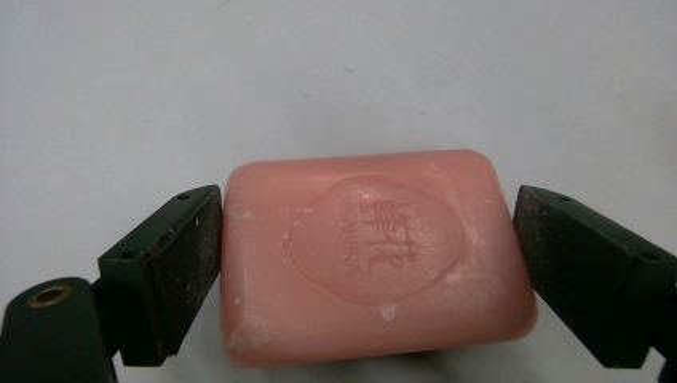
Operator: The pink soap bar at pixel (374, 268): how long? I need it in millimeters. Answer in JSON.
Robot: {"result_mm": 69}
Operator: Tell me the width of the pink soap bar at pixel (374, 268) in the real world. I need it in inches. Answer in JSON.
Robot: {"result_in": 1.8}
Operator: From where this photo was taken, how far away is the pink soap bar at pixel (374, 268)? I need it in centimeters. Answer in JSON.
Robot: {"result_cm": 7.5}
